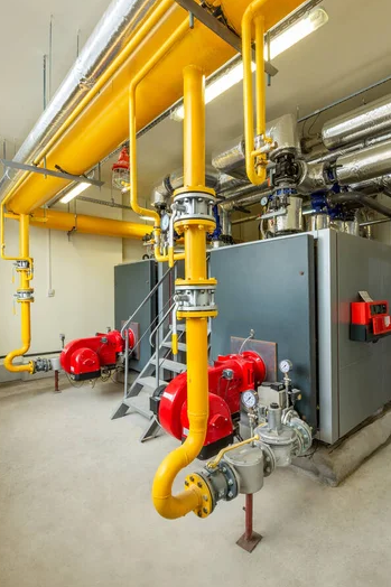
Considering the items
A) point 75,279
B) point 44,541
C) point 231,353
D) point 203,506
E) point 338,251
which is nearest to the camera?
point 203,506

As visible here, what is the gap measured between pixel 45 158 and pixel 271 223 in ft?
6.65

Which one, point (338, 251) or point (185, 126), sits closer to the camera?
point (185, 126)

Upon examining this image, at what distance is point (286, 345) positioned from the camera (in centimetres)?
211

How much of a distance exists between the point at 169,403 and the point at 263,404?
23.8 inches

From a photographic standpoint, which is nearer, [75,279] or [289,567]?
[289,567]

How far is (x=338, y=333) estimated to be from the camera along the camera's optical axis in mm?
2069

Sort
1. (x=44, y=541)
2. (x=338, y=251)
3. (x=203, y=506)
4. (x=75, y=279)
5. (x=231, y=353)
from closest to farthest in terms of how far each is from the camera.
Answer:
1. (x=203, y=506)
2. (x=44, y=541)
3. (x=338, y=251)
4. (x=231, y=353)
5. (x=75, y=279)

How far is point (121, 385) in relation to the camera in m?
4.22

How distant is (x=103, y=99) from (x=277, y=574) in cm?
262

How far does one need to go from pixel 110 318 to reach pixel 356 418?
13.8 ft

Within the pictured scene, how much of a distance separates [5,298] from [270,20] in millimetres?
4523

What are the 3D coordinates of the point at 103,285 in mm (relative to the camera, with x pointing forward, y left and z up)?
(5316, 1619, 155)

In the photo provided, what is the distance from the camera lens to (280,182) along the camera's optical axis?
2.63m

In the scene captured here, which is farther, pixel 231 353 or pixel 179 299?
pixel 231 353

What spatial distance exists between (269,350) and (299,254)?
2.37 feet

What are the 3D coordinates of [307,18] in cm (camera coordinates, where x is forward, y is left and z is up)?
(167, -64, 156)

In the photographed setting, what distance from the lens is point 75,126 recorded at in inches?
81.2

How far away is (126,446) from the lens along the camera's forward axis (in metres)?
2.56

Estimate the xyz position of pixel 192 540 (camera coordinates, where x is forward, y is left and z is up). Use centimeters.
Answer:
(157, 2, -127)

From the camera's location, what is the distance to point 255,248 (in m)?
2.32

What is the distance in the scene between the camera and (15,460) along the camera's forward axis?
236 centimetres

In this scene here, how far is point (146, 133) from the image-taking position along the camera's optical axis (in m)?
3.50
